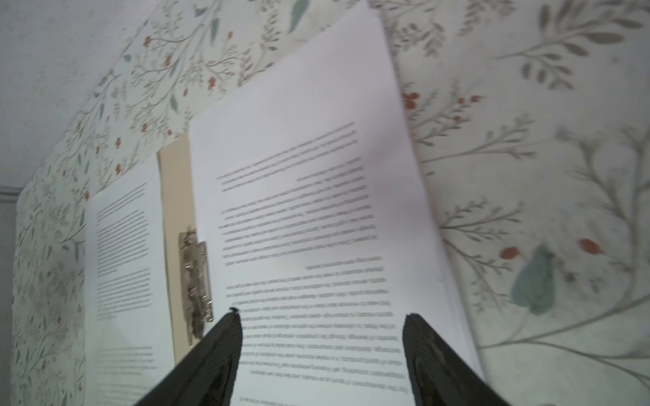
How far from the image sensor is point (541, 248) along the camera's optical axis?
115mm

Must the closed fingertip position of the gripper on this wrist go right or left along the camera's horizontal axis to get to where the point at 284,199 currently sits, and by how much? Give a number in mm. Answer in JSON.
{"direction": "left", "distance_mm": 31}

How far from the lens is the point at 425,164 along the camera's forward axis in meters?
0.144

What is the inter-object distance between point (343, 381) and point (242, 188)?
16.3 cm

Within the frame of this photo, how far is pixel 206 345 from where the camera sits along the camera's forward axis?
0.073 metres

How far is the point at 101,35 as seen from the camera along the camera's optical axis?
1.264 ft

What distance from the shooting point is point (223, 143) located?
0.234 m

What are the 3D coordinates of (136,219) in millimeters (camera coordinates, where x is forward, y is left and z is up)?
(296, 244, -26)

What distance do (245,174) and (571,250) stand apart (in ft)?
0.731

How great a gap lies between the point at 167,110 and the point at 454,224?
1.113 feet

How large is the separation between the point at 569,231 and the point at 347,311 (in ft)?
0.414

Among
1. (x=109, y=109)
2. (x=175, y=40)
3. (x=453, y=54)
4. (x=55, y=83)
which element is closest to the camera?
(x=453, y=54)

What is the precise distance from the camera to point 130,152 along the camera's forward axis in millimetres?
326

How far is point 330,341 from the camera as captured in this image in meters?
0.158

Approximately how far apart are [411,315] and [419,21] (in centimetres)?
17.2

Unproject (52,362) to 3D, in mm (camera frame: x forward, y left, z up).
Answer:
(379, 450, -258)

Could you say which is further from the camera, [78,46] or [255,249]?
[78,46]

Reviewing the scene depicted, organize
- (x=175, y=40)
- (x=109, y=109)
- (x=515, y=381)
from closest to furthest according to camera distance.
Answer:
(x=515, y=381), (x=175, y=40), (x=109, y=109)

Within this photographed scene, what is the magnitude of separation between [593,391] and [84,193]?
608mm

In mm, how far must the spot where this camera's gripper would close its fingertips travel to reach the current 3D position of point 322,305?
73

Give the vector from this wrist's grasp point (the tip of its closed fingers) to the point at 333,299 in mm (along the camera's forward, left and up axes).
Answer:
(66, -8, -17)

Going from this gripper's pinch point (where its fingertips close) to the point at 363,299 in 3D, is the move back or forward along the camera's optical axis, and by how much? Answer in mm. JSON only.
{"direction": "forward", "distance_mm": 57}

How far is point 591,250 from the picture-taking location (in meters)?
0.107

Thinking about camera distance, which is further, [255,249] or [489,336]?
[255,249]

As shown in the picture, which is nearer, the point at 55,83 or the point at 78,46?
the point at 78,46

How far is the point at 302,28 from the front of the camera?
0.662 feet

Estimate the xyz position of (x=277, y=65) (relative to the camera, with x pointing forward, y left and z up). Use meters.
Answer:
(0.210, 0.042, 0.114)
